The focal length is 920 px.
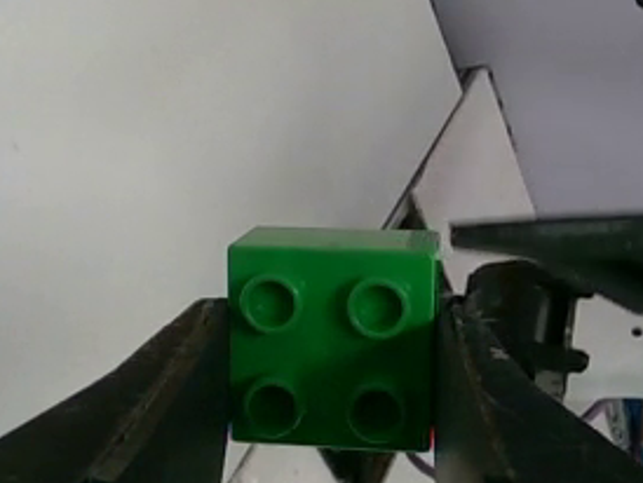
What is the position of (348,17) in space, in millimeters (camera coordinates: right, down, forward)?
(19, -153, 621)

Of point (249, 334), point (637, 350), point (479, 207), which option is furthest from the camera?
point (479, 207)

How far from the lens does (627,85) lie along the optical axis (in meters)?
0.760

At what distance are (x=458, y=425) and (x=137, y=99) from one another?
389 mm

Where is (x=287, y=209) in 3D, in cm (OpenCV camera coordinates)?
(-2.0, -1.9, 55.8)

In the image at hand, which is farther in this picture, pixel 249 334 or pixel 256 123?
pixel 256 123

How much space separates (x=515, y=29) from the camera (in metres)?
0.768

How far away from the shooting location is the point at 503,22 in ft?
2.516

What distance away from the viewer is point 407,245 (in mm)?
139

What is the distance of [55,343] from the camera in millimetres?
413

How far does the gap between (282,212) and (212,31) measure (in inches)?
4.57

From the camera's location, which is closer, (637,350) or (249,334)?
(249,334)

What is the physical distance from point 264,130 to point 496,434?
0.462 meters

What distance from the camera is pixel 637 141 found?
794 mm

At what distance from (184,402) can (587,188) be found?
0.790m

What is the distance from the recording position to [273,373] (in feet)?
0.451

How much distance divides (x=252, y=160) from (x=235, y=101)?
3.5 centimetres

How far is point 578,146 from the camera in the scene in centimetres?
82.1

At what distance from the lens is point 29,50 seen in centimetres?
40.4

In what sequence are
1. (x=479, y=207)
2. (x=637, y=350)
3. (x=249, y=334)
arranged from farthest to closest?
(x=479, y=207)
(x=637, y=350)
(x=249, y=334)

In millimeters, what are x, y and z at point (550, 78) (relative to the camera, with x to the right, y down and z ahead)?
(199, -142, 787)
